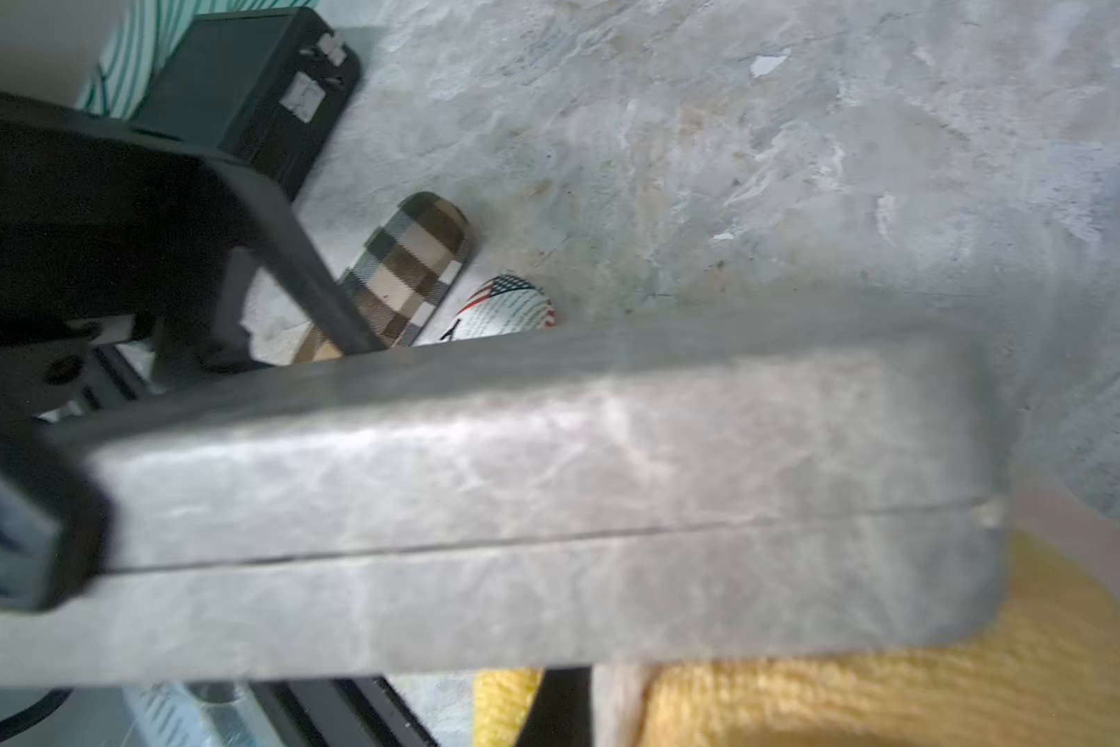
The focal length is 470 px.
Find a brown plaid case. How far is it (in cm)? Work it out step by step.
Pixel: (397, 281)
Edge pixels: (369, 239), (445, 293)
Apparent span = sqrt((445 - 369)^2 + (293 - 239)^2) = 93 px
True span: about 5.9 cm
Depth = focal length * true span / apparent span = 470 * 5.9 / 93 = 29.8 cm
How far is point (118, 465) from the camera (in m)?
0.066
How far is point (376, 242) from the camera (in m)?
0.311
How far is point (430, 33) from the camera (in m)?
0.454
